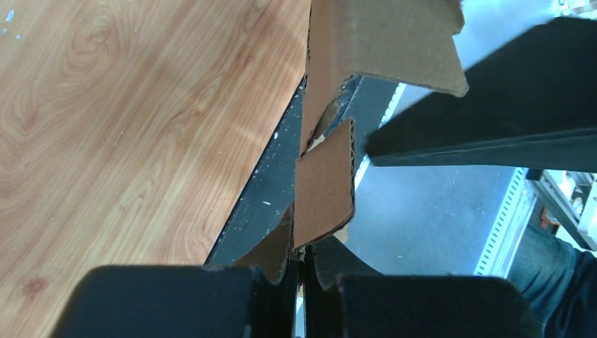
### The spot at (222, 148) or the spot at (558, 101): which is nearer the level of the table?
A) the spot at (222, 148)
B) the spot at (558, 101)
A

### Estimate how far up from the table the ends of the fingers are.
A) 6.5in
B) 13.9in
A

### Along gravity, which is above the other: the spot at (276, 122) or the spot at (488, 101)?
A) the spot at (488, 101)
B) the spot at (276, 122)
A

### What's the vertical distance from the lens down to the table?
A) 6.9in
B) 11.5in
B

